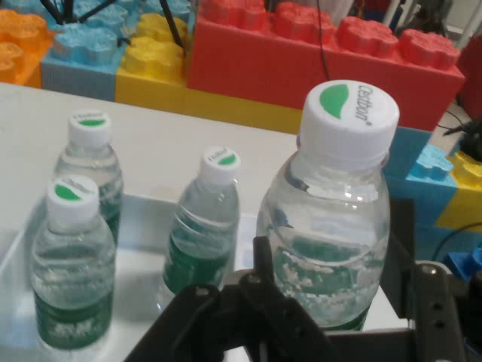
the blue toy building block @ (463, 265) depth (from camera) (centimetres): 100.6
